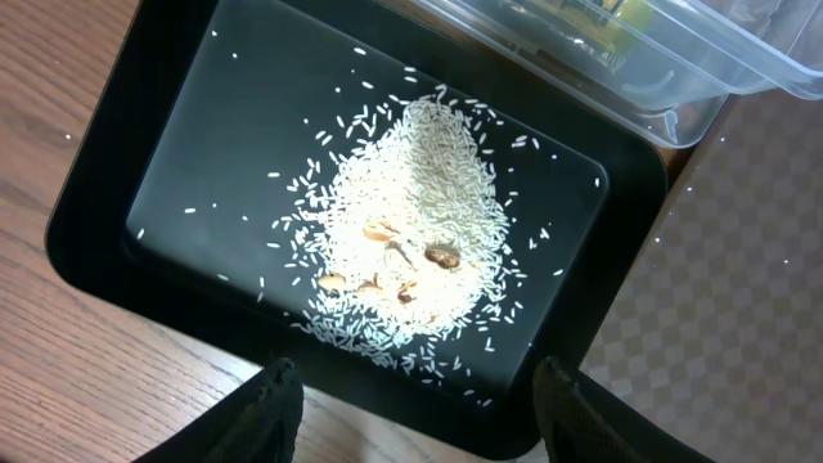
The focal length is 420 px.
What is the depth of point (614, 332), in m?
0.262
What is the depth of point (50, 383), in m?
0.247
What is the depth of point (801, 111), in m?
0.254
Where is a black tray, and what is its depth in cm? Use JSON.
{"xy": [235, 133], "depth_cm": 23.6}
